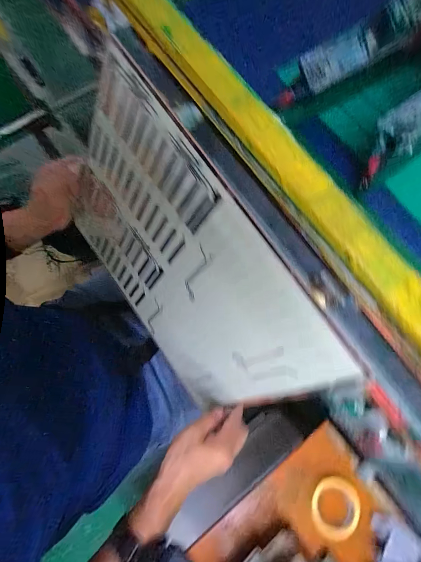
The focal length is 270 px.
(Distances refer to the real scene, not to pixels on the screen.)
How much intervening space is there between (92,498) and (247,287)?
17.19 inches

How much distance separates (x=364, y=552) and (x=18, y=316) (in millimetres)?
845

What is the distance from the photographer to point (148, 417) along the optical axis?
0.507 m

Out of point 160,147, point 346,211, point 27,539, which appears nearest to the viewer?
point 346,211

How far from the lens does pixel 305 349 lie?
0.280 m

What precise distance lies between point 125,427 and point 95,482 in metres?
0.089

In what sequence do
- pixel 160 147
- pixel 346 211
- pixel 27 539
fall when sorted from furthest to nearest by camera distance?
1. pixel 27 539
2. pixel 160 147
3. pixel 346 211

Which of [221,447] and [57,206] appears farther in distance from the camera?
[57,206]

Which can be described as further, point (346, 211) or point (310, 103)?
point (310, 103)

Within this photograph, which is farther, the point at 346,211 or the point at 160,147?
the point at 160,147

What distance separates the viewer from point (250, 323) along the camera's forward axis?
12.57 inches

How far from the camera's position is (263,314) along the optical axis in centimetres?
30.1

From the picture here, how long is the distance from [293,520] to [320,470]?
11.3 centimetres

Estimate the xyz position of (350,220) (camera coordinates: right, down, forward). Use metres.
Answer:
(0.137, -0.059, 0.259)

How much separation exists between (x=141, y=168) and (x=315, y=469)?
2.190 ft

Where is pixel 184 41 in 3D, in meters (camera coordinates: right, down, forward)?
(-0.030, -0.282, 0.313)

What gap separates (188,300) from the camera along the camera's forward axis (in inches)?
14.85

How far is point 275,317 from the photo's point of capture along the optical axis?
0.291 m

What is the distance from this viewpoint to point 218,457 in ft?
1.123

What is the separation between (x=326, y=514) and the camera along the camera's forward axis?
1.794ft

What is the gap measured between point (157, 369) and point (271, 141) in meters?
0.442

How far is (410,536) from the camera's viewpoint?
525 mm

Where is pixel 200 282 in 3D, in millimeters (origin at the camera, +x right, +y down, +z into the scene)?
(-12, 2, 346)
